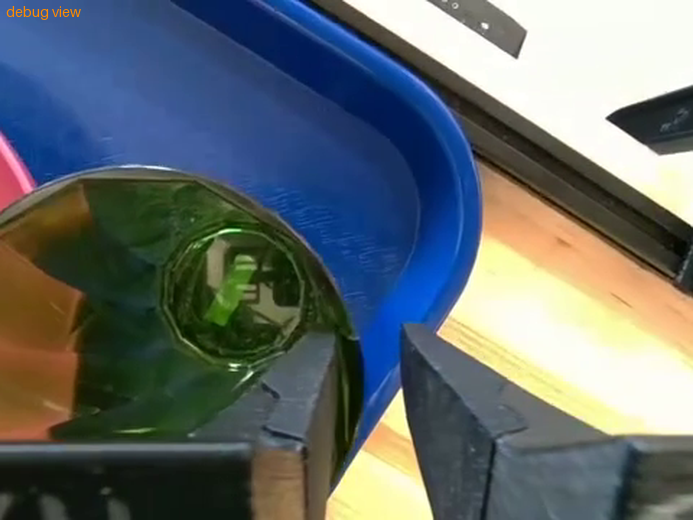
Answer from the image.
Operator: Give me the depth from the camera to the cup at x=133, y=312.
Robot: Approx. 5.1 inches
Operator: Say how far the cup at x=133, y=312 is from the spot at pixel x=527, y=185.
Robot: Approx. 6.5 inches
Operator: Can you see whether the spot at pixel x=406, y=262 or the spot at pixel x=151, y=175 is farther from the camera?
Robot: The spot at pixel x=406, y=262
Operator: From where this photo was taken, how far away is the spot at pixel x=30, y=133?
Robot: Approx. 7.8 inches
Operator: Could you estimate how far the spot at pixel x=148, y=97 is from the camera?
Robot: Approx. 7.8 inches
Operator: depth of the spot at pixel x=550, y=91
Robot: Approx. 7.9 inches
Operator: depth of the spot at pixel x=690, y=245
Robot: Approx. 7.7 inches
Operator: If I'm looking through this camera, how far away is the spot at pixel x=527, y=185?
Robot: Approx. 8.1 inches
